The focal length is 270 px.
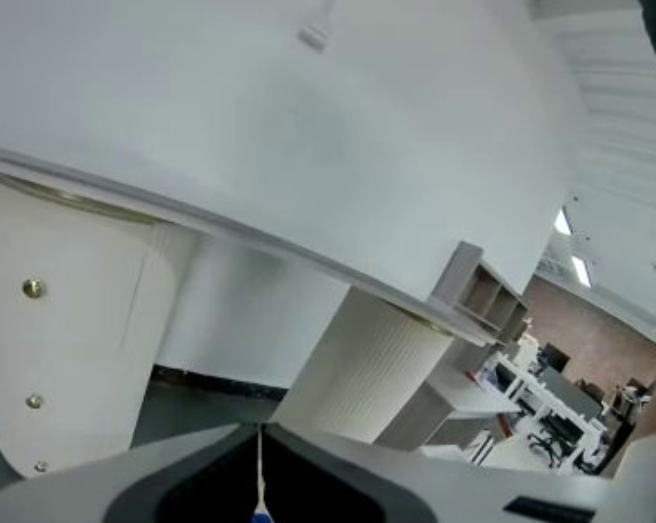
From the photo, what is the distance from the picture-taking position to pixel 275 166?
83.6 centimetres

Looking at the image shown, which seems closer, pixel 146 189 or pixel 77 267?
pixel 146 189

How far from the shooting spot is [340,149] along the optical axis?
36.32 inches

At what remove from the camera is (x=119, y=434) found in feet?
1.400

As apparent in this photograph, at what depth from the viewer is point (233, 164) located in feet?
2.543

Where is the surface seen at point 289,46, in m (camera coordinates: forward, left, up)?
(0.740, 0.082, 0.665)

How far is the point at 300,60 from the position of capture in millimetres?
769

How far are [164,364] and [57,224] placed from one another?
81.3cm

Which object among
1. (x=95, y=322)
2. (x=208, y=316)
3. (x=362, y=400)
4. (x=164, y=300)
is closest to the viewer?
(x=95, y=322)

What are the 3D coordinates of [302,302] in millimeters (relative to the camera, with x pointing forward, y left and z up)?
(1041, 94, -156)

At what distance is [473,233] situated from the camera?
1.381 meters

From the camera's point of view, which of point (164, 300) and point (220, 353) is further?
point (220, 353)

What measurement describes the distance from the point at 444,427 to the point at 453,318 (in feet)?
4.402

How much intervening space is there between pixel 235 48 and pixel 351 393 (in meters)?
0.989

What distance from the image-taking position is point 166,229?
0.340 m

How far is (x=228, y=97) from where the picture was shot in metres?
0.707

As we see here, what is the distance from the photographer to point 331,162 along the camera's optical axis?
3.023 ft

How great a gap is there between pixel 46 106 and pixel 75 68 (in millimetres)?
135

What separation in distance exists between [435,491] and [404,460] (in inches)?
0.67

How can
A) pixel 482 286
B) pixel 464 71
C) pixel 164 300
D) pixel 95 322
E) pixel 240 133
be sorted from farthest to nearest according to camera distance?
pixel 482 286 > pixel 464 71 > pixel 240 133 > pixel 164 300 > pixel 95 322

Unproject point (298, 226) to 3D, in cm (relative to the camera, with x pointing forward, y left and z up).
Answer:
(93.5, 9.6, 12.2)

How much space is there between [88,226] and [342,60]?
913 millimetres

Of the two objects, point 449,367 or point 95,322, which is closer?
point 95,322
